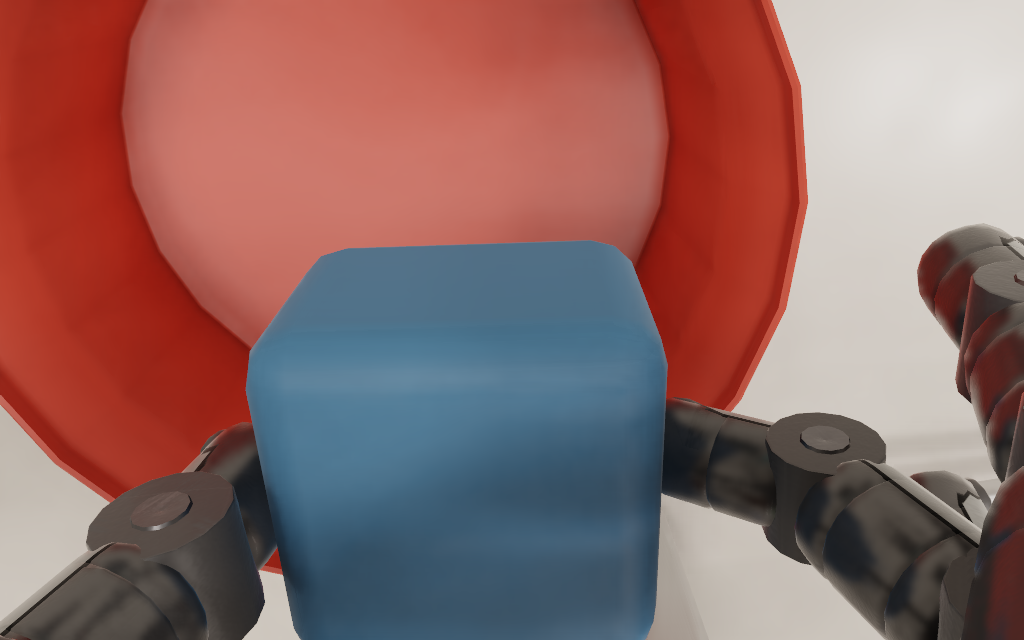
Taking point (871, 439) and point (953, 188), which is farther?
point (953, 188)

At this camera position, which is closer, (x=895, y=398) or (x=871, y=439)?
(x=871, y=439)

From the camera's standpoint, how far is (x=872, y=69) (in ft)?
1.29

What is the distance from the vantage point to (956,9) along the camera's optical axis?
38.2 centimetres

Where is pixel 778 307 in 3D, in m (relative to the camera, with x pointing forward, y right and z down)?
(0.289, 0.099, -0.005)

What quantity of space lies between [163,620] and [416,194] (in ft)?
1.06

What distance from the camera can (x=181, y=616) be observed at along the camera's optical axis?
0.322 feet

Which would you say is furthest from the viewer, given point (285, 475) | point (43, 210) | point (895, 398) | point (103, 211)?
point (895, 398)

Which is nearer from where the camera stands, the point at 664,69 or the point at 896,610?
the point at 896,610

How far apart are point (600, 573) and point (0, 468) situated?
47.5 centimetres

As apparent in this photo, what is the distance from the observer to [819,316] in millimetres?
446

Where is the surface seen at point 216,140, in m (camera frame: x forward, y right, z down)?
(0.388, -0.148, -0.090)

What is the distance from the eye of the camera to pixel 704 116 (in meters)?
0.32

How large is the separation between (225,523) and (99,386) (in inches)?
9.92

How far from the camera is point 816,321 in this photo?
17.62 inches

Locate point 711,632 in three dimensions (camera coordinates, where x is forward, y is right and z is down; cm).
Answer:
(54.1, 13.9, 21.7)

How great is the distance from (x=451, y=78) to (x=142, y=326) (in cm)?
18.9

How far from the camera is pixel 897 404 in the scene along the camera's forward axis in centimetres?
47.2

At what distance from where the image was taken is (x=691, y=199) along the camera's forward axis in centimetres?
35.4

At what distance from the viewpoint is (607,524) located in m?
0.11

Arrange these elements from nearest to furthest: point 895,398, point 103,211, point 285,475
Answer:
point 285,475 < point 103,211 < point 895,398

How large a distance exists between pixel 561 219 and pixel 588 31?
0.309 feet

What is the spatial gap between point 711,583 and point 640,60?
0.34m
